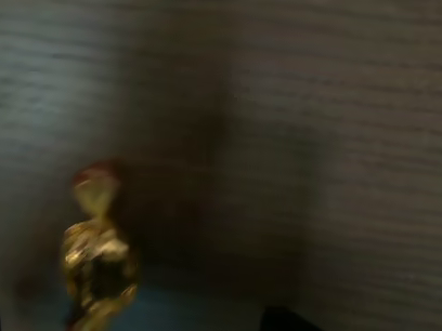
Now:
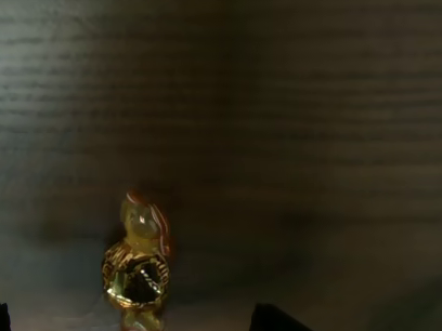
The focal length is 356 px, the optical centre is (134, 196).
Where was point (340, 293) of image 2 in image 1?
out of view
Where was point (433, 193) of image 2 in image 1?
out of view
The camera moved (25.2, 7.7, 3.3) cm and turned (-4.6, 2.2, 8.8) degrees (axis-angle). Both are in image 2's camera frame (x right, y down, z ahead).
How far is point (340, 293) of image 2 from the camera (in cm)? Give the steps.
Match in image 1: out of view, so can't triangulate
Depth ~ 12.7 cm
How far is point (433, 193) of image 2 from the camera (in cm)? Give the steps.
Match in image 1: out of view, so can't triangulate
Depth ~ 11.5 cm
